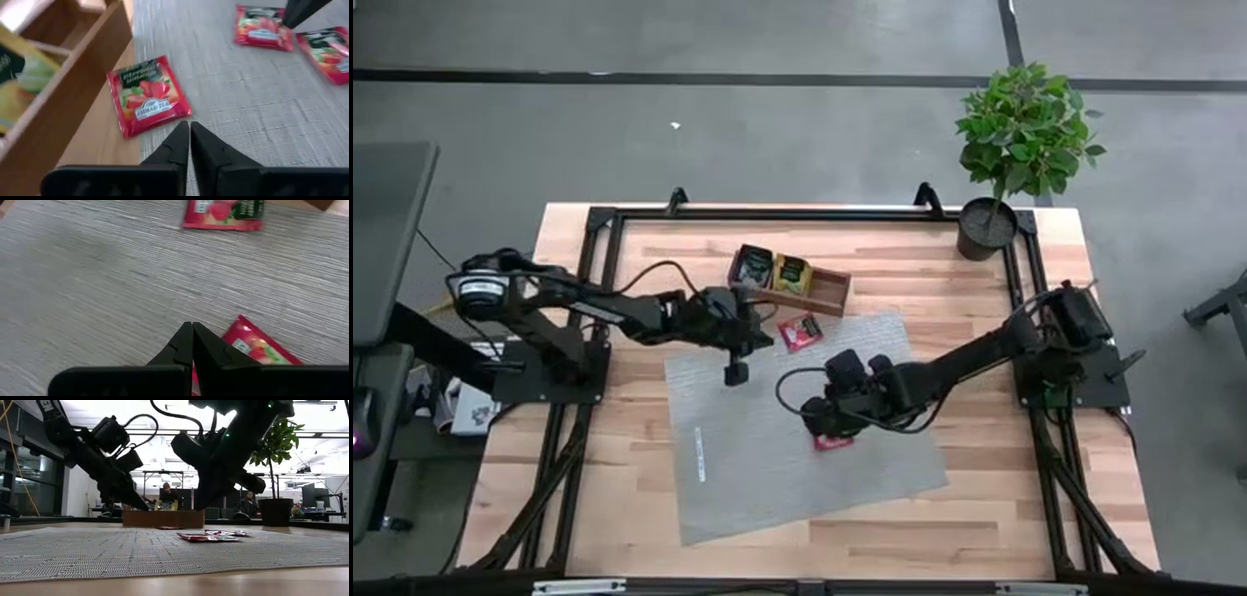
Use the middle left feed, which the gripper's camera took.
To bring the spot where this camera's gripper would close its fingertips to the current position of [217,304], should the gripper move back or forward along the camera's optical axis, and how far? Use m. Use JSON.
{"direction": "forward", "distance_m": 0.048}

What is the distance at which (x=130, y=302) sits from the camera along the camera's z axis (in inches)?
6.87

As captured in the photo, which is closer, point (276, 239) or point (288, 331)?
point (288, 331)

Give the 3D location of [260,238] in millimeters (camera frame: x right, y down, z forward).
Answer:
(81, -58, 168)

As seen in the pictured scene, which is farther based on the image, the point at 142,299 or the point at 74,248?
the point at 74,248

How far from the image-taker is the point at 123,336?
16.5 cm

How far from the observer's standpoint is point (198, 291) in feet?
0.538

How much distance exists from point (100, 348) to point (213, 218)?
0.171 metres

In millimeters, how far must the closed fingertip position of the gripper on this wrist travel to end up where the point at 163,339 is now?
56

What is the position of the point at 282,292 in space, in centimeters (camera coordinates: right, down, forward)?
(9.1, -0.5, 14.9)

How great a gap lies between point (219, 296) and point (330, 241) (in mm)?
109

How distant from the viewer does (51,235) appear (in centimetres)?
22.3

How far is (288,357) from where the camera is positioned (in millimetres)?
134

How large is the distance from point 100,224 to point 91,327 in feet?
0.408

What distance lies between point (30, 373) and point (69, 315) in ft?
0.217

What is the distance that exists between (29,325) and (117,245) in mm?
129

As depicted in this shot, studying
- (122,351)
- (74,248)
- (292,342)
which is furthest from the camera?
(74,248)

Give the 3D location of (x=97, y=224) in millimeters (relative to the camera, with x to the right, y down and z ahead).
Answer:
(-95, -91, 214)

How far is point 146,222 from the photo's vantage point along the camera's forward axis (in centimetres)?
20.0

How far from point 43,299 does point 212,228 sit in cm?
19.9

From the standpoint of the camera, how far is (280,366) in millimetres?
35

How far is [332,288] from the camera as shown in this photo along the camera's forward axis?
14.3 centimetres

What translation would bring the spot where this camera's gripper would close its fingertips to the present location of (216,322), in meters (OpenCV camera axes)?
(0.025, 0.002, 0.044)

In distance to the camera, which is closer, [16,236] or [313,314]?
[313,314]

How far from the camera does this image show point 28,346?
182 millimetres

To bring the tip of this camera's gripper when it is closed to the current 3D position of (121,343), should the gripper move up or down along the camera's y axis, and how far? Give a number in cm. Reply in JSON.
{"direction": "down", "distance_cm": 2.4}

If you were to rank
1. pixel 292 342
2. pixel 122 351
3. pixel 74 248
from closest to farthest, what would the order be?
pixel 292 342 < pixel 122 351 < pixel 74 248
